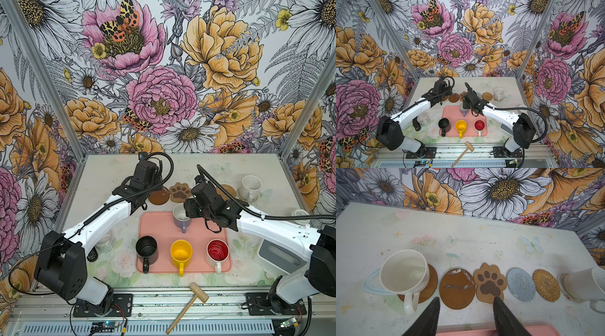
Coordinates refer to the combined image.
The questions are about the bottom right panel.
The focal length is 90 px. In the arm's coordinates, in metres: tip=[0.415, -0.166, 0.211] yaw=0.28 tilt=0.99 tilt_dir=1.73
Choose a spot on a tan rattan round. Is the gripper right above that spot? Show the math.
Tan rattan round: at (546, 284)
Going straight down, the gripper lands at: (455, 304)
Error right in the image: about 0.335 m
Error up in the image: about 0.058 m
Image right, in the arm's axes = (cos(yaw), sin(yaw)) = (cos(0.28), sin(0.28)) = (0.961, 0.276)
Image up, in the arm's axes = (-sin(yaw), cos(yaw)) = (-0.276, 0.961)
Move = error right * image right + error up * image up = 0.335 * (0.961, 0.276) + 0.058 * (-0.276, 0.961) = (0.306, 0.148) m
Target = tip + move = (0.415, -0.166) + (0.306, 0.148) = (0.721, -0.018) m
Length of the move = sqrt(0.306^2 + 0.148^2) = 0.340 m
Lined up (within 0.02 m)? 0.340 >= 0.02, so no
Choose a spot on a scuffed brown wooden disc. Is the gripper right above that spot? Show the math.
Scuffed brown wooden disc: at (457, 288)
Going straight down, the gripper lands at: (455, 304)
Error right in the image: about 0.004 m
Error up in the image: about 0.038 m
Image right, in the arm's axes = (cos(yaw), sin(yaw)) = (cos(0.28), sin(0.28)) = (0.961, 0.276)
Image up, in the arm's axes = (-sin(yaw), cos(yaw)) = (-0.276, 0.961)
Move = error right * image right + error up * image up = 0.004 * (0.961, 0.276) + 0.038 * (-0.276, 0.961) = (-0.007, 0.038) m
Target = tip + move = (0.415, -0.166) + (-0.007, 0.038) = (0.408, -0.128) m
Length of the move = sqrt((-0.007)^2 + 0.038^2) = 0.039 m
Lined up (within 0.02 m)? 0.039 >= 0.02, so no
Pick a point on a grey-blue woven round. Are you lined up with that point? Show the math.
Grey-blue woven round: at (521, 284)
Going straight down, the gripper lands at: (455, 304)
Error right in the image: about 0.225 m
Error up in the image: about 0.056 m
Image right, in the arm's axes = (cos(yaw), sin(yaw)) = (cos(0.28), sin(0.28)) = (0.961, 0.276)
Image up, in the arm's axes = (-sin(yaw), cos(yaw)) = (-0.276, 0.961)
Move = error right * image right + error up * image up = 0.225 * (0.961, 0.276) + 0.056 * (-0.276, 0.961) = (0.201, 0.116) m
Target = tip + move = (0.415, -0.166) + (0.201, 0.116) = (0.616, -0.050) m
Length of the move = sqrt(0.201^2 + 0.116^2) = 0.232 m
Lined up (within 0.02 m)? 0.232 >= 0.02, so no
